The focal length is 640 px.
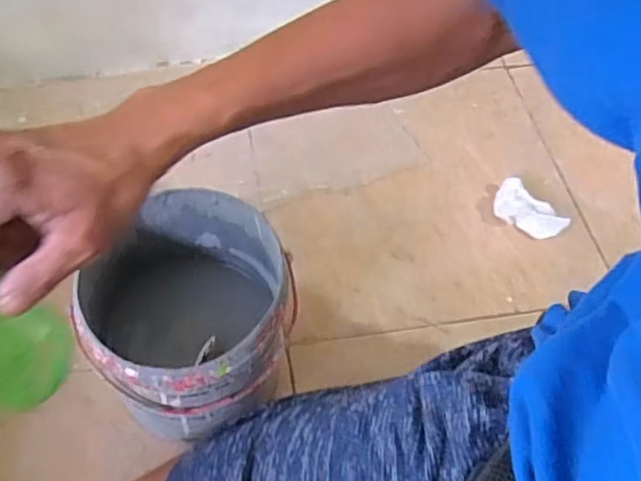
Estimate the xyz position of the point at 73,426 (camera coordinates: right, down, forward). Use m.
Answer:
(-0.242, 0.182, 0.618)

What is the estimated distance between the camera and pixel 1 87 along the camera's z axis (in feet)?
2.707

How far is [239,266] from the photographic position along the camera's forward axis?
644 millimetres

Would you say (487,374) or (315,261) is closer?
(487,374)

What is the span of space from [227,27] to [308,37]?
59.5 cm

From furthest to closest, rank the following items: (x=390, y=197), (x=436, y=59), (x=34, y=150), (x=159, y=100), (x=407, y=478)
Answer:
(x=390, y=197), (x=407, y=478), (x=436, y=59), (x=159, y=100), (x=34, y=150)

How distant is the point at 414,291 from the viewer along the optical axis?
74.2cm

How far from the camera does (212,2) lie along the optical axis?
2.778 feet

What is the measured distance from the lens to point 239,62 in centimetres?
34.2

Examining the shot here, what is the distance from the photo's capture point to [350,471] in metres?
0.426

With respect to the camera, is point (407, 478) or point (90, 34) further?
point (90, 34)

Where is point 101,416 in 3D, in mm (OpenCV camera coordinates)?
(-216, 174, 625)

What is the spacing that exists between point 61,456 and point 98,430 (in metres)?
0.041

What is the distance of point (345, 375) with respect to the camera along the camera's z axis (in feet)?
2.238

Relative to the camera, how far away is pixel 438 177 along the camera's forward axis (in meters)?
0.824

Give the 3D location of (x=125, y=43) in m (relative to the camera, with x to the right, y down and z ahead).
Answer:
(-0.259, -0.262, 0.841)

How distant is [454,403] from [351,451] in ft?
0.252

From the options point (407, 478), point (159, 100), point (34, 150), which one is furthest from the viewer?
point (407, 478)

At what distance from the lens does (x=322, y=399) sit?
1.605 ft

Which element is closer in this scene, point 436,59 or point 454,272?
point 436,59

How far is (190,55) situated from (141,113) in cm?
60.5

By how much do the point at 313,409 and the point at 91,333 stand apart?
0.176 meters

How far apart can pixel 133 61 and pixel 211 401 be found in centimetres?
53.5
